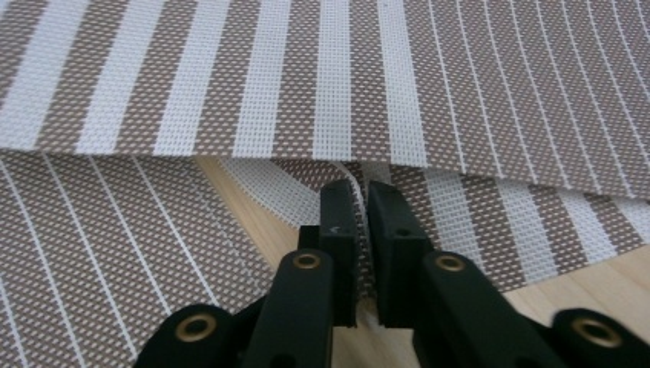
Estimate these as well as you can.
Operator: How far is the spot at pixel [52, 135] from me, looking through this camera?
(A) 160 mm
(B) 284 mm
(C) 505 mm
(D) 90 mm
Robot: (D) 90 mm
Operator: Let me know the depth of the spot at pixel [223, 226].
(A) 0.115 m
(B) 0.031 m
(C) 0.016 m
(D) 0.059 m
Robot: (A) 0.115 m
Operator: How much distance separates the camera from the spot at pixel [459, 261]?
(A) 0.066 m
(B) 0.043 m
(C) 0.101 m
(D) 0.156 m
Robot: (A) 0.066 m
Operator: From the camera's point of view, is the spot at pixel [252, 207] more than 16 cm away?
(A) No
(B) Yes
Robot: (A) No
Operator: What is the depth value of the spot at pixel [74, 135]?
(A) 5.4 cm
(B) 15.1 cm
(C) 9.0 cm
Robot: (C) 9.0 cm
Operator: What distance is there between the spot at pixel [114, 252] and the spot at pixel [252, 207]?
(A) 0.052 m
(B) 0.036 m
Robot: (A) 0.052 m
